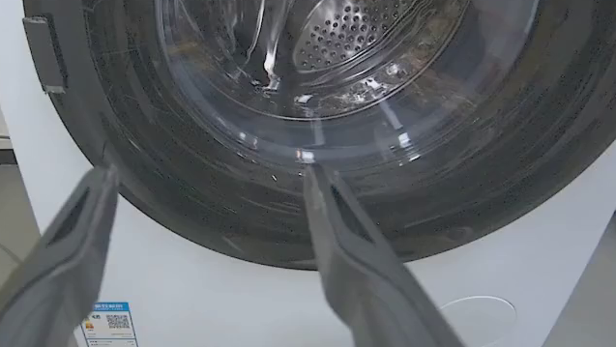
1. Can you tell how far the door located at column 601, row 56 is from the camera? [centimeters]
40.0 centimeters
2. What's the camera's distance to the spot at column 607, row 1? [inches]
14.9 inches
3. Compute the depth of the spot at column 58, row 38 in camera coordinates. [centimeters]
33.3 centimeters
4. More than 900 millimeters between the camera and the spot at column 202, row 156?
Nope
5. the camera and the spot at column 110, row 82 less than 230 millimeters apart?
Nope
